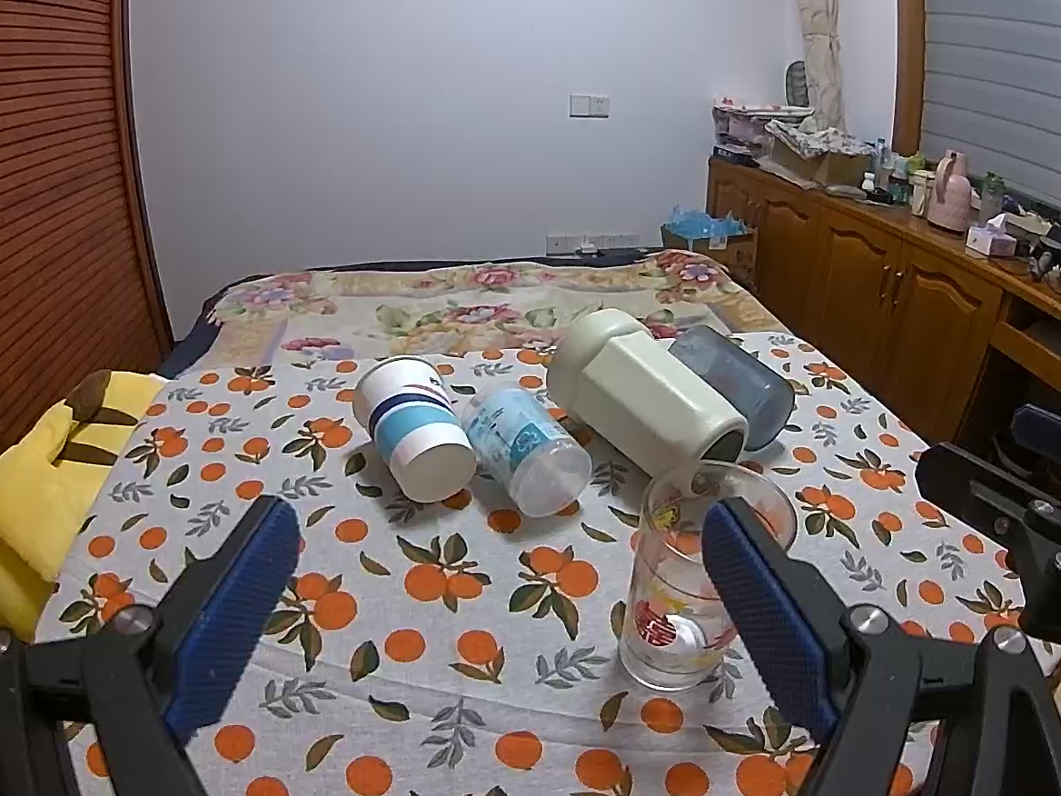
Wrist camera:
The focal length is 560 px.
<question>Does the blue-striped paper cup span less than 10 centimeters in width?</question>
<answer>Yes.</answer>
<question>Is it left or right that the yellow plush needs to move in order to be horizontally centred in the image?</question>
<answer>right</answer>
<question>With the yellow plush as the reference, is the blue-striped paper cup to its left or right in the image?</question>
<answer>right</answer>
